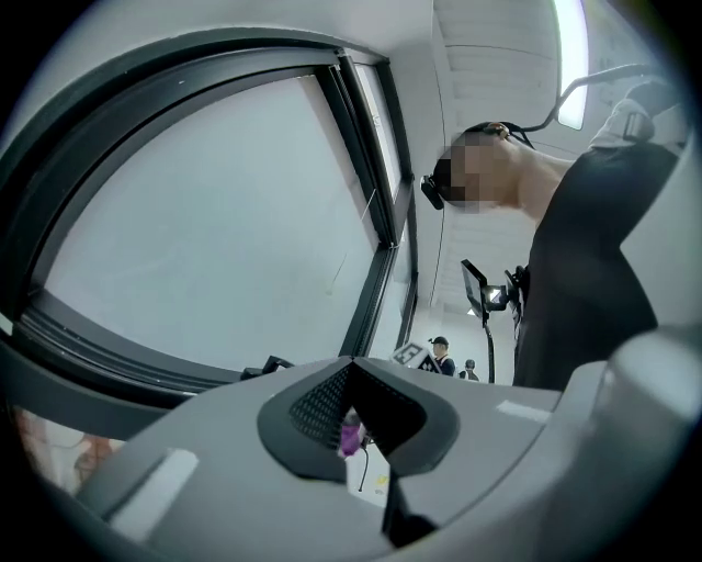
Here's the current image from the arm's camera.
Estimate how far from the lens pixel (224, 246) is. It's roughly 0.245 metres from the lens.
Depth of pixel (362, 254) from the viewer? 0.760 metres, roughly.
Compute the depth of pixel (251, 218) in camera coordinates. 0.284 metres.
Camera-to-pixel (291, 295) range? About 0.413 metres from the camera.
Who's farther from the camera here, pixel (317, 282) or pixel (409, 291)? It would be pixel (409, 291).
How far does the camera sit from pixel (475, 250)? It's 2.007 metres away.
